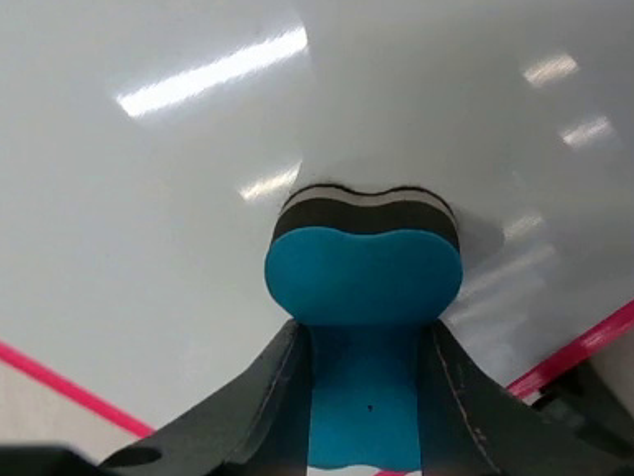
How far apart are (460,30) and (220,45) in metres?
0.048

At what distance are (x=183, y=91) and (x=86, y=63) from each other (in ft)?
0.067

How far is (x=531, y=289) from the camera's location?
0.488 feet

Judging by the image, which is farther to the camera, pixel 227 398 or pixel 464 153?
pixel 464 153

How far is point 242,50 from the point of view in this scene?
13.1 cm

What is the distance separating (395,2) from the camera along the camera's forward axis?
12.3cm

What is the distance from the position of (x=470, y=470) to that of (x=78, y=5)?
0.378 ft

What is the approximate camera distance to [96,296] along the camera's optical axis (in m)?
0.168

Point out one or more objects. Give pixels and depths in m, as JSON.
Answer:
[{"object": "eraser", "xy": [365, 279], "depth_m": 0.130}]

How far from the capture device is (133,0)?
0.426ft

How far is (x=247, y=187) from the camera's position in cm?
14.7

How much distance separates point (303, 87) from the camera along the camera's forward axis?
0.133m

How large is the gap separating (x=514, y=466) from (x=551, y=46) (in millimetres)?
86

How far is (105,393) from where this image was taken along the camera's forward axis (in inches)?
7.20

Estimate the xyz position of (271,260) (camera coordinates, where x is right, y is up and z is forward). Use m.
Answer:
(-0.009, -0.005, 0.131)

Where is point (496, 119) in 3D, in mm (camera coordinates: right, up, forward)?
(37, 25, 131)

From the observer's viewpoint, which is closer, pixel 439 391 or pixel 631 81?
pixel 439 391

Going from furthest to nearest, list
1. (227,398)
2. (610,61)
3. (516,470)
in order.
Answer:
(610,61) > (227,398) > (516,470)
